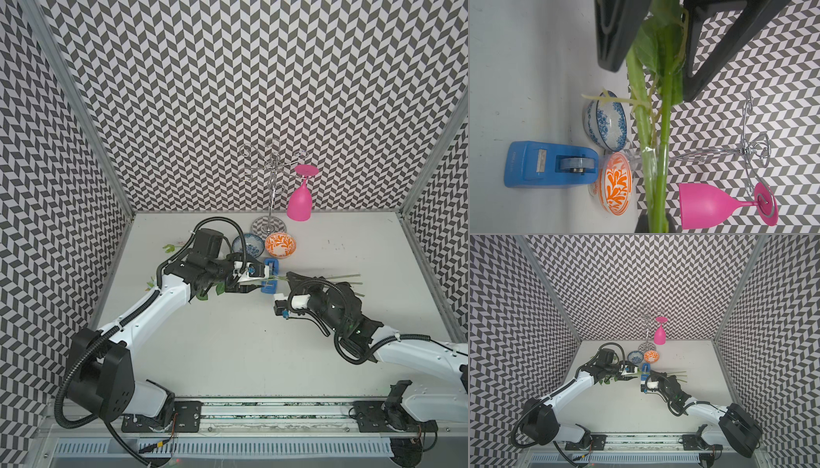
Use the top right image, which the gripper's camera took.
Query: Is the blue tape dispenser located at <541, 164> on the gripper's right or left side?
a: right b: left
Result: b
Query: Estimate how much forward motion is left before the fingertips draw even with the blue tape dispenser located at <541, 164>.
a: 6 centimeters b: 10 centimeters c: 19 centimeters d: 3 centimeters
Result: b
